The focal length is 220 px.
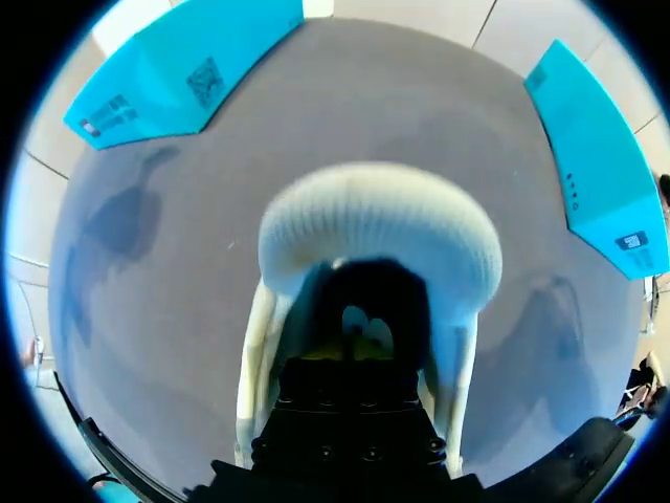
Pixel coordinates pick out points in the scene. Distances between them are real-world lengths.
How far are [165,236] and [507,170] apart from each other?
1.044ft

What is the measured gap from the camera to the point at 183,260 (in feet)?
0.45

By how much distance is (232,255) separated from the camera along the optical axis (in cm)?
14.1

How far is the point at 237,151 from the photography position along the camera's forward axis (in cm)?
15.4

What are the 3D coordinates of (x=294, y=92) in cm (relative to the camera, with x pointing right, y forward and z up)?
(-5.4, 16.7, 16.1)

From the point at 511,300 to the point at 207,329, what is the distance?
0.24 m

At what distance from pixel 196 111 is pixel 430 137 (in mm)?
220

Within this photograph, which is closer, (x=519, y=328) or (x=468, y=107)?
(x=519, y=328)

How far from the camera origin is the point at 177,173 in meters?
0.15

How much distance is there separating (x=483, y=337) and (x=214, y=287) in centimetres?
20.2

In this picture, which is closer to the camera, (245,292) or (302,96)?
(245,292)

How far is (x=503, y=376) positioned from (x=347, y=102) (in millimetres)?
276

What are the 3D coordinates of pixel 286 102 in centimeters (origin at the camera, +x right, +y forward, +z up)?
(-6.0, 16.4, 14.7)

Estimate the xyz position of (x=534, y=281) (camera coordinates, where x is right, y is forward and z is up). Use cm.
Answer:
(16.4, 14.5, -2.1)

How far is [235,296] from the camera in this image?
13.6cm

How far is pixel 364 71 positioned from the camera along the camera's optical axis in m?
0.18

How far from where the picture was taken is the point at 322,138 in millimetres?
157

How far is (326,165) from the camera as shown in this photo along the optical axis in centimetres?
15.3

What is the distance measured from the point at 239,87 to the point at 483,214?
0.28 metres

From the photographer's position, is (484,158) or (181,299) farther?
(484,158)

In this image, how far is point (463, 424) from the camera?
0.12 m
